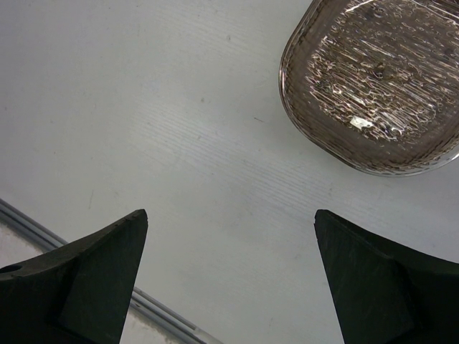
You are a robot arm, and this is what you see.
Prompt: How far to the left or right of where the gripper is pointing is the metal strip?
(1) 0.060 m to the right (2) 0.060 m to the left
Response: 2

Prompt: Give me the side offset to the smoky grey-brown translucent round plate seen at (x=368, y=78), measured from the fingertips.
(1) 0.108 m to the right (2) 0.108 m to the left
Response: 1

Prompt: Tell me whether the jaws would still fall short of the metal strip once pushed 0.02 m along their axis.
(1) No (2) Yes
Response: 1

Prompt: tcp to the smoky grey-brown translucent round plate along the approach axis, how far
(1) 0.243 m (2) 0.117 m
Response: 2

